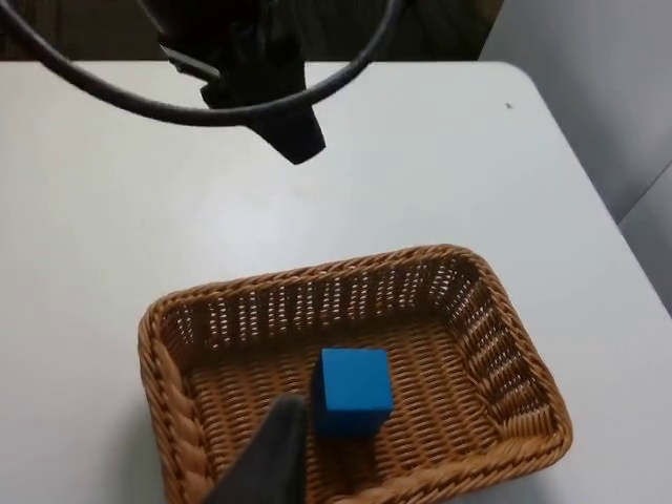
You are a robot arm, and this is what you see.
Q1. Tell me how far it is between the basket located at (505, 358) and the point at (351, 142).
A1. 302 millimetres.

Q2. Depth of the point at (478, 359) from the viewer?
A2. 562 millimetres.

Q3. Along the viewing direction, how far away is the point at (317, 338)?
A3. 548 millimetres.

Q4. how far away is the basket located at (505, 358) from the camera in this shot
A4. 539 millimetres.

